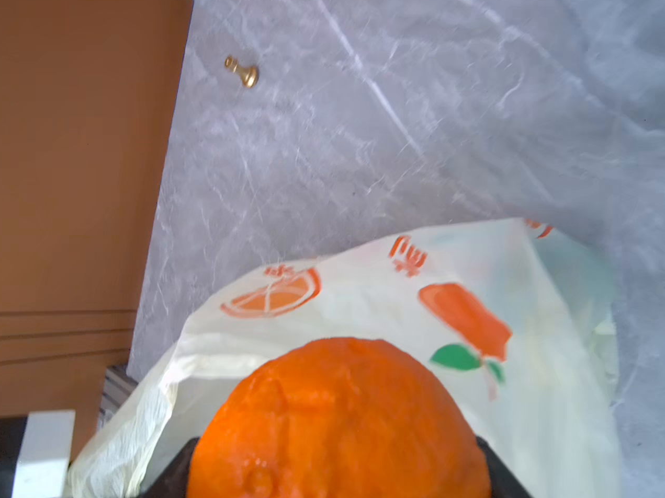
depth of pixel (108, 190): 63.8 cm
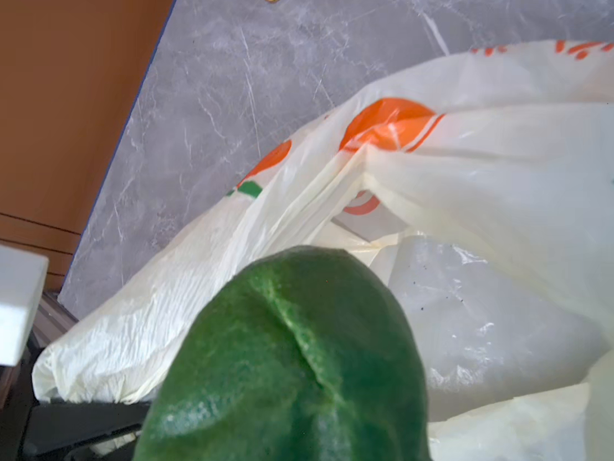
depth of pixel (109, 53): 58.2 cm
